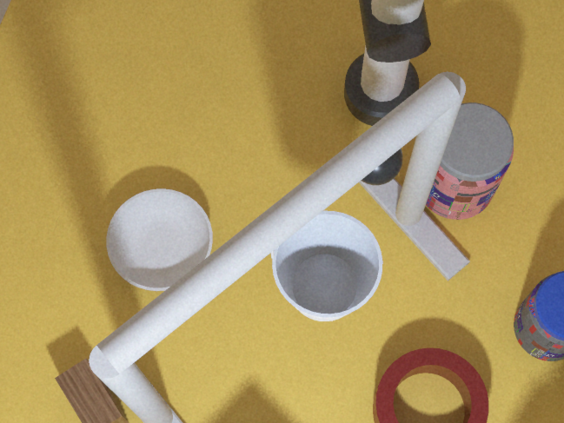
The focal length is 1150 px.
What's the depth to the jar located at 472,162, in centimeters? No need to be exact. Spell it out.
one hundred nine centimetres

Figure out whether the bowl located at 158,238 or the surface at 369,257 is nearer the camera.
the surface at 369,257

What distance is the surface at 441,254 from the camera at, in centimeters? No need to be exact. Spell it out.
one hundred nineteen centimetres

